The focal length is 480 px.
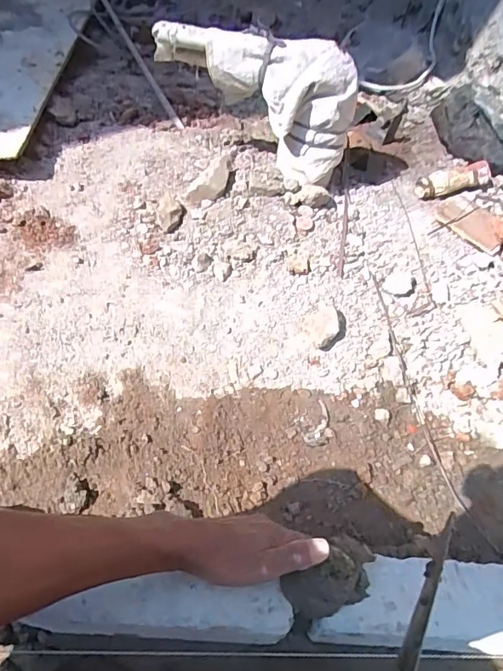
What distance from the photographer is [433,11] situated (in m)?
1.544

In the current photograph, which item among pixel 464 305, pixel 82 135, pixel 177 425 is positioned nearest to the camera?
pixel 177 425

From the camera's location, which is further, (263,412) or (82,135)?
(82,135)

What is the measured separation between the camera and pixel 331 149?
912 mm

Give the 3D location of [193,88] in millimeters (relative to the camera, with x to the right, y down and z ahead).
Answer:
(-140, -585, 1157)

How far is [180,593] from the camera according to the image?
1.504 ft

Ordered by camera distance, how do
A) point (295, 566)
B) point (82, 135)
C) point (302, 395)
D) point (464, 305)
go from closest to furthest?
1. point (295, 566)
2. point (302, 395)
3. point (464, 305)
4. point (82, 135)

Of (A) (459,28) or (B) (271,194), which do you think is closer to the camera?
(B) (271,194)

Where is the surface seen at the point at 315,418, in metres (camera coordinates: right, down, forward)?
(0.099, 0.132, 0.765)

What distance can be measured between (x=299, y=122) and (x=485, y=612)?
76.6cm

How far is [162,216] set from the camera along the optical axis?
35.05 inches

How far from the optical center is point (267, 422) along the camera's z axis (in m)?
0.754

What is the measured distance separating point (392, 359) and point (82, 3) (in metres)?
1.246

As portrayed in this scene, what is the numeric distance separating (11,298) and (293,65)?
0.612 metres

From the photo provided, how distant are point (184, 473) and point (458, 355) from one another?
0.497 meters

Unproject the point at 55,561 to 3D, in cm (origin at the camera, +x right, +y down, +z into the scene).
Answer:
(-13.5, 15.6, 31.8)

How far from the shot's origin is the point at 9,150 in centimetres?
85.7

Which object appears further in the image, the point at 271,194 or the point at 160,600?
the point at 271,194

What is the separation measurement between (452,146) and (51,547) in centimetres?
111.5

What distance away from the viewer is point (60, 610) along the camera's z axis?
435mm

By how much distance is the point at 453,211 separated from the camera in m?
0.957

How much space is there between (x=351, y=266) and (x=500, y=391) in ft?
1.045

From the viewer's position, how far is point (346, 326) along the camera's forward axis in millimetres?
831
